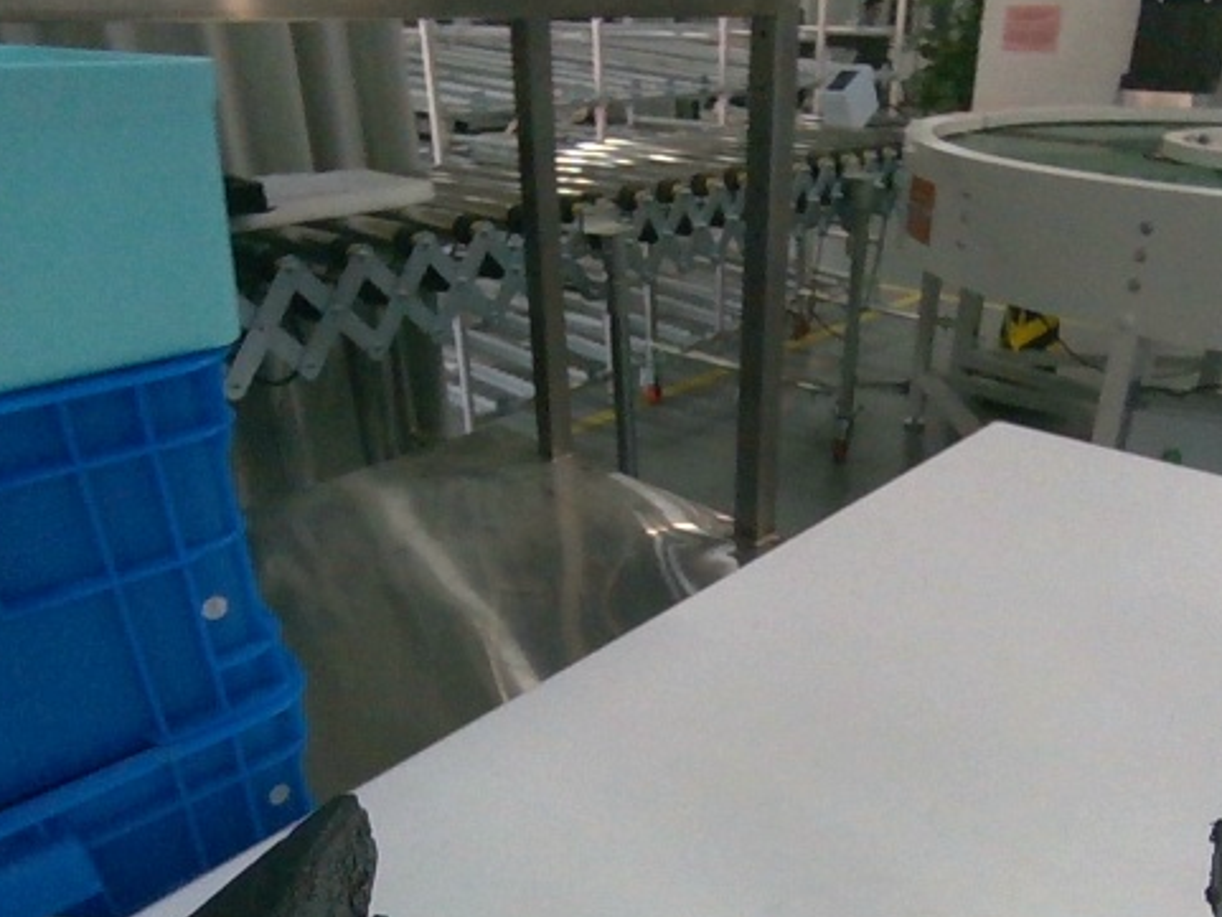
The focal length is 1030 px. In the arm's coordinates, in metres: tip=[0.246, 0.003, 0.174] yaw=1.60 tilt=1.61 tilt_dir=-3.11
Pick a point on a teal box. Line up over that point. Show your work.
Teal box: at (34, 199)
Spot straight below the gripper: below the picture
Error right in the picture ≈ -0.233 m
Error up in the picture ≈ 0.284 m
Picture right, in the arm's axes = (cos(yaw), sin(yaw)) = (cos(1.60), sin(1.60)) = (-0.029, 1.000)
Picture up, in the arm's axes = (-sin(yaw), cos(yaw)) = (-1.000, -0.029)
Move = error right × picture right + error up × picture up = -0.233 × (-0.029, 1.000) + 0.284 × (-1.000, -0.029) = (-0.277, -0.241) m
New position = tip + move = (0.246, 0.003) + (-0.277, -0.241) = (-0.031, -0.238) m
Distance to move = √((-0.277)² + (-0.241)²) = 0.367 m
Lined up to begin with (within 0.02 m)? 0.367 ≥ 0.02, so no
